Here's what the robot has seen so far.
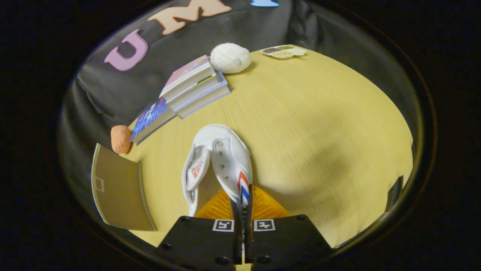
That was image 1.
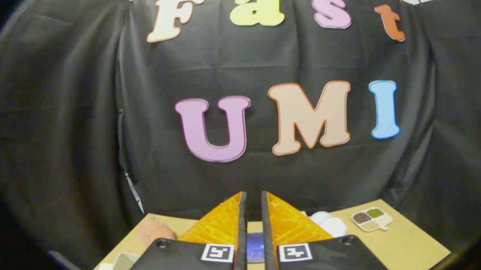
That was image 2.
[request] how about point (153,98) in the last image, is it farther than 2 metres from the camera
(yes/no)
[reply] no
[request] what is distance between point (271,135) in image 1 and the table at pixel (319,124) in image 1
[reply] approx. 0.089 metres
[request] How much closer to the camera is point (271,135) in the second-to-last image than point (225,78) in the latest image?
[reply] 0.530 metres
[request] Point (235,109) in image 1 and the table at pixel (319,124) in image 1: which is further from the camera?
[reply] point (235,109) in image 1
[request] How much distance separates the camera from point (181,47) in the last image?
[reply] approx. 0.719 metres
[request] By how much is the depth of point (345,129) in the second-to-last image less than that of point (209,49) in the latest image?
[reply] 0.554 metres
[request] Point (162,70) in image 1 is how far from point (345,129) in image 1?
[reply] approx. 0.801 metres
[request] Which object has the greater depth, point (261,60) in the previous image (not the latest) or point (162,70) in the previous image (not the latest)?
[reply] point (162,70) in the previous image (not the latest)
